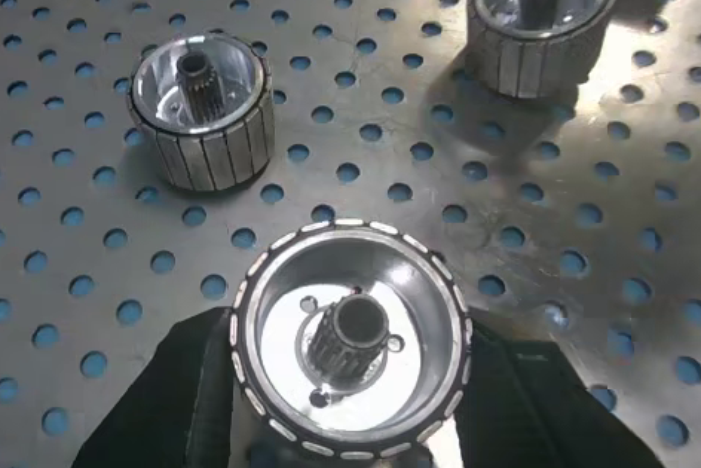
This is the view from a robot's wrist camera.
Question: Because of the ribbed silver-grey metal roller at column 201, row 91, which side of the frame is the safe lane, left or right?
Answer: Right

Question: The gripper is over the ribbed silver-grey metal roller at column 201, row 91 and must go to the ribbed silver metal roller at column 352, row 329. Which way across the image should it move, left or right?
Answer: Right

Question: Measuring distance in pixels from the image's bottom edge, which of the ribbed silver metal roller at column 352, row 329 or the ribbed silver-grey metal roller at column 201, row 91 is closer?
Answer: The ribbed silver metal roller

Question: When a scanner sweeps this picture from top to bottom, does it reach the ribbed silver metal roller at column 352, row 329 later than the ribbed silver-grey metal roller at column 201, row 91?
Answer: Yes

